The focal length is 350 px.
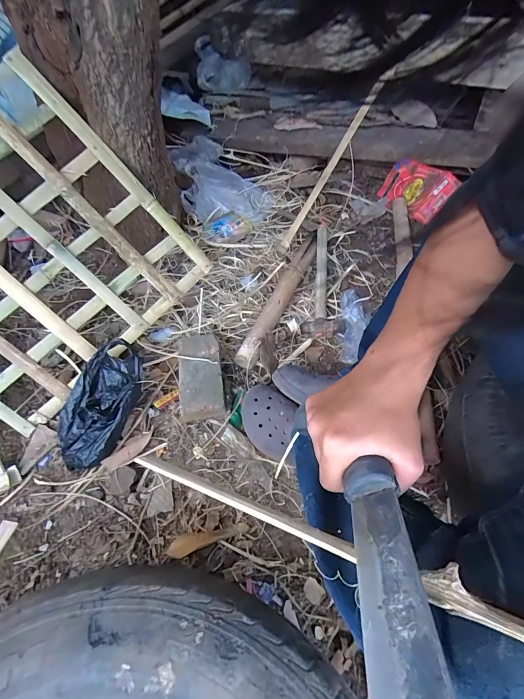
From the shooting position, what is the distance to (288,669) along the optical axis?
0.32m

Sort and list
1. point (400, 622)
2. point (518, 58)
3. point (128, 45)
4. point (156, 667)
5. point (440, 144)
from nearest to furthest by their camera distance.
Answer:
point (400, 622)
point (156, 667)
point (128, 45)
point (518, 58)
point (440, 144)

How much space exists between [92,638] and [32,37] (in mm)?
877

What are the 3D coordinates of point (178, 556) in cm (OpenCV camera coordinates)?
(-12.9, 31.9, 53.3)

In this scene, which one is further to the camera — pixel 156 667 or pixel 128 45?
pixel 128 45

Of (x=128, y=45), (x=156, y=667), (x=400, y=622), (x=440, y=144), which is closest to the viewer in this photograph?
(x=400, y=622)

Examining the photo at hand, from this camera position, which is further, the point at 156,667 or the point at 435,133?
the point at 435,133

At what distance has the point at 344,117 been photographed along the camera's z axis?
43.96 inches

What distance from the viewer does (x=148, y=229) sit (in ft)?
2.89

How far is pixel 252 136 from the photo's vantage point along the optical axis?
1.11 m

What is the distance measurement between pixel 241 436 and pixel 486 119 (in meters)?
1.04

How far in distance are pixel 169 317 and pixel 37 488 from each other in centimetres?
41.6

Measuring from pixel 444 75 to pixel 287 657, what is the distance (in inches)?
47.10

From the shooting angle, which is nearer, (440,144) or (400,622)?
(400,622)

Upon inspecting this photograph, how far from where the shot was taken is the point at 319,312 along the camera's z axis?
2.636 feet

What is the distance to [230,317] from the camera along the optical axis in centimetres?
80.1

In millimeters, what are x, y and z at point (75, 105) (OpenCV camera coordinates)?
(-352, -460, 652)

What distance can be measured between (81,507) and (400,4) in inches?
66.66

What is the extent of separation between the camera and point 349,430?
0.26 metres

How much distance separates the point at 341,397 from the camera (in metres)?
0.28

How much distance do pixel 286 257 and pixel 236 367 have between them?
13.43 inches

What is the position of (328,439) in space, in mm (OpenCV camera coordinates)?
(49, 67, 256)

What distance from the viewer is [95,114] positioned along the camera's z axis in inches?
26.46
